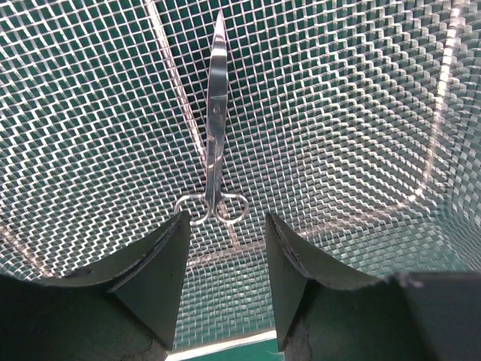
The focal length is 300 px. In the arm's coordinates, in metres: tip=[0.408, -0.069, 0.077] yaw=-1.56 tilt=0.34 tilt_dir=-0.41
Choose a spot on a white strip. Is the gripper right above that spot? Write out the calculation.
White strip: at (206, 350)
Going straight down, the gripper lands at: (220, 163)
Offset right in the picture ~ -0.018 m
Offset up in the picture ~ -0.111 m
Picture right, in the arm's axes = (cos(yaw), sin(yaw)) = (cos(-1.56), sin(-1.56)) = (0.011, -1.000)
Picture up, in the arm's axes = (-sin(yaw), cos(yaw)) = (1.000, 0.011)
Move = offset right * picture right + offset up * picture up = -0.018 * (0.011, -1.000) + (-0.111) * (1.000, 0.011) = (-0.111, 0.017) m
Target = tip + move = (0.408, -0.069) + (-0.111, 0.017) = (0.297, -0.052) m
Length of the move = sqrt((-0.111)**2 + 0.017**2) = 0.112 m
Lined up (within 0.02 m)? 0.112 >= 0.02, so no
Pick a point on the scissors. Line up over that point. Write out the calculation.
Scissors: at (213, 195)
Going straight down, the gripper lands at: (220, 163)
Offset right in the picture ~ -0.006 m
Offset up in the picture ~ -0.027 m
Picture right, in the arm's axes = (cos(yaw), sin(yaw)) = (cos(-1.56), sin(-1.56)) = (0.011, -1.000)
Picture up, in the arm's axes = (-sin(yaw), cos(yaw)) = (1.000, 0.011)
Move = offset right * picture right + offset up * picture up = -0.006 * (0.011, -1.000) + (-0.027) * (1.000, 0.011) = (-0.027, 0.006) m
Target = tip + move = (0.408, -0.069) + (-0.027, 0.006) = (0.381, -0.063) m
Length of the move = sqrt((-0.027)**2 + 0.006**2) = 0.028 m
Already lined up (within 0.02 m)? 0.028 >= 0.02, so no
